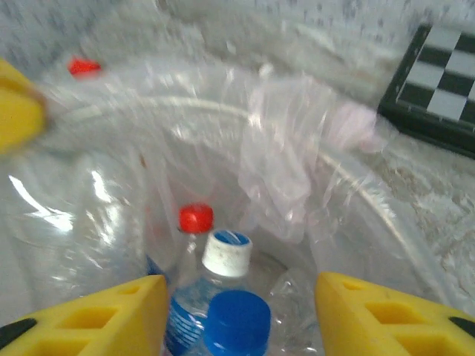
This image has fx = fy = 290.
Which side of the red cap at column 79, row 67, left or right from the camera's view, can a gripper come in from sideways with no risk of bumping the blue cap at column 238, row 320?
left
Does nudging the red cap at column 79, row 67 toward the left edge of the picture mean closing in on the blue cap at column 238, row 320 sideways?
no
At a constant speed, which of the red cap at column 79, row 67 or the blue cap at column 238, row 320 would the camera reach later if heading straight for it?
the red cap
